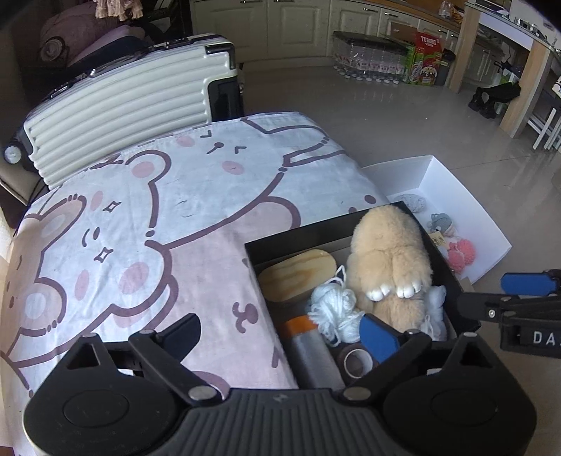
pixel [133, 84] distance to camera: 13.8 inches.
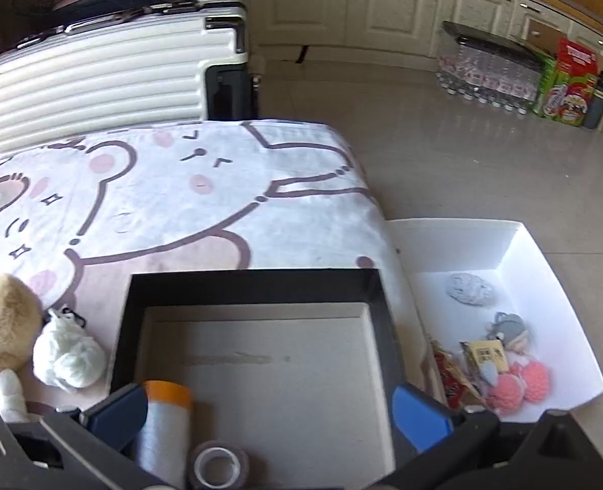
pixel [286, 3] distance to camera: 45.9 inches.
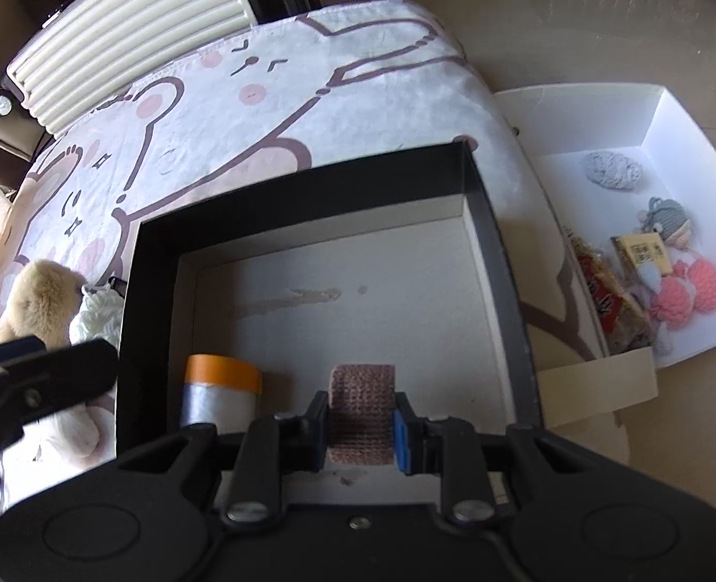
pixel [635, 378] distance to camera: 7.1 inches.
